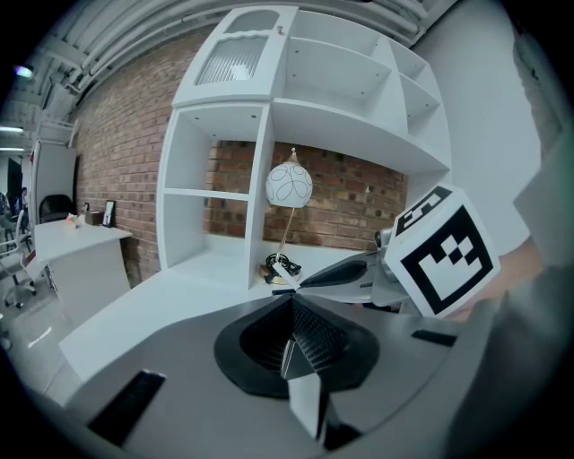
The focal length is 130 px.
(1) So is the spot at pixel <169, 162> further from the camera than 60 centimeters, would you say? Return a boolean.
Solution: false
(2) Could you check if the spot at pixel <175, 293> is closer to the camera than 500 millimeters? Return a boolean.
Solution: true
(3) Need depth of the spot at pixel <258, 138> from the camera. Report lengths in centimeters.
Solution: The spot at pixel <258, 138> sits about 28.3 centimeters away.
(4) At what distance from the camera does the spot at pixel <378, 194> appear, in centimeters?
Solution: That's 62.1 centimeters.
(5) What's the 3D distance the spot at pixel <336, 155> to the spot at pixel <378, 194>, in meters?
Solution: It's about 0.299 meters.
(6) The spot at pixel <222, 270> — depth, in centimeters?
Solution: Its depth is about 41.2 centimeters.
